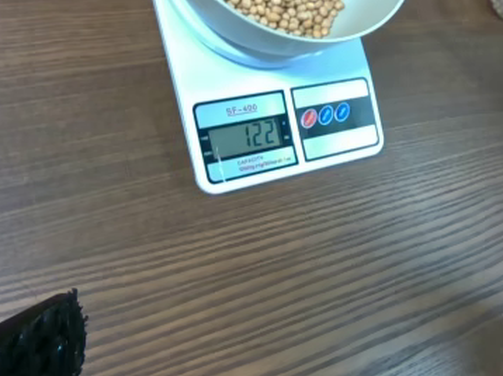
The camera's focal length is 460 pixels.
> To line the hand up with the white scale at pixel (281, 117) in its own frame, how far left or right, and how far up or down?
left: 1.8 centimeters, down: 4.4 centimeters
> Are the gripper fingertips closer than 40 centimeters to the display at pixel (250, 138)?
yes
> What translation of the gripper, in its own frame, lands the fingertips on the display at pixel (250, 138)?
left: 3.9 centimeters, down: 5.3 centimeters, forward: 22.1 centimeters
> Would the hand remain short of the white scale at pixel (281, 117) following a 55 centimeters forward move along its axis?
no
